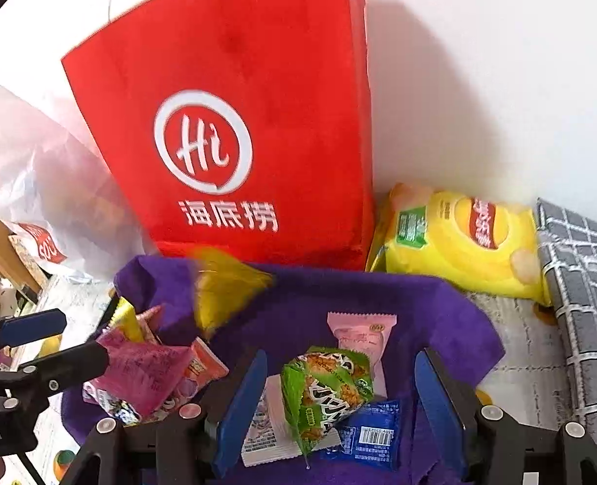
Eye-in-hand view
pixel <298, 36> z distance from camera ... 0.13 meters
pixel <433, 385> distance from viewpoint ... 0.08 meters
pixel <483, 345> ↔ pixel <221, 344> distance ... 0.22 meters
